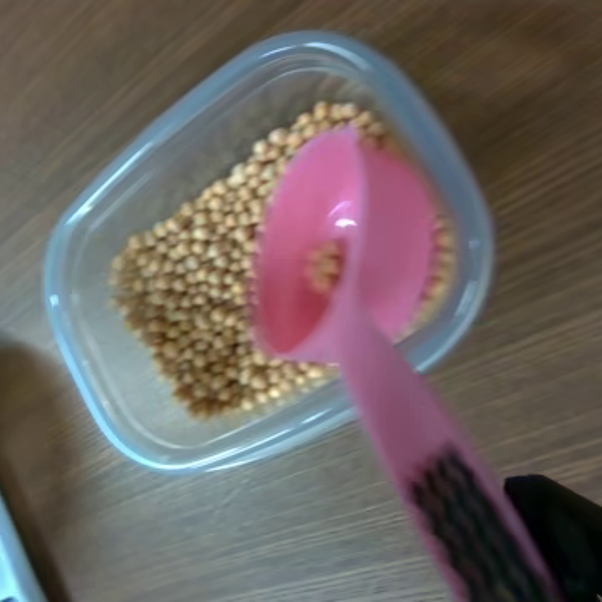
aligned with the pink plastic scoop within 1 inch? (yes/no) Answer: no
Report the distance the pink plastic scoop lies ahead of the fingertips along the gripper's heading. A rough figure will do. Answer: 5 inches
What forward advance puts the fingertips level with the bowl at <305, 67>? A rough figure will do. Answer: 5 inches
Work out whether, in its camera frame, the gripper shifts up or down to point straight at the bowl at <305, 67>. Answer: up
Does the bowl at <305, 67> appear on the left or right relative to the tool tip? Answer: right
